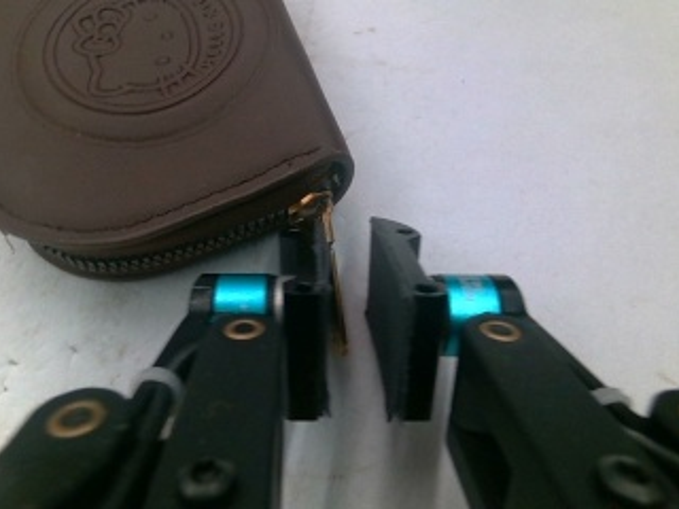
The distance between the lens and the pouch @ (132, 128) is 3.9 inches.
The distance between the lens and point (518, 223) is 4.9 inches.
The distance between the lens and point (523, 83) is 5.7 inches.
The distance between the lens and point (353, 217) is 4.8 inches.
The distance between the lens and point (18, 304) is 4.2 inches.
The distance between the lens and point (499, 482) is 2.6 inches.
